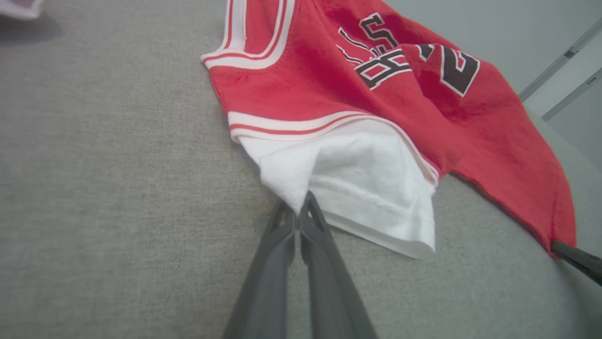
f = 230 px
[request] I'm trying to figure out if pixel column 110, row 275 or pixel column 367, row 66 is closer to the camera. Which?
[reply] pixel column 110, row 275
[request] Which of these is closer to the viewer: pixel column 455, row 67 or pixel column 95, row 248?
[reply] pixel column 95, row 248
[request] Has pixel column 552, row 112 got more than 0.4 metres of space between it and the camera?
[reply] yes
[request] When you look at this picture and think about how far things are from the camera, which would you say is nearer, pixel column 158, row 163 or pixel column 456, row 277?
[reply] pixel column 158, row 163
[request] How much distance lies between pixel column 367, row 66 and pixel column 456, row 277, point to point, in m? Roughly is fine.
[reply] about 0.16 metres
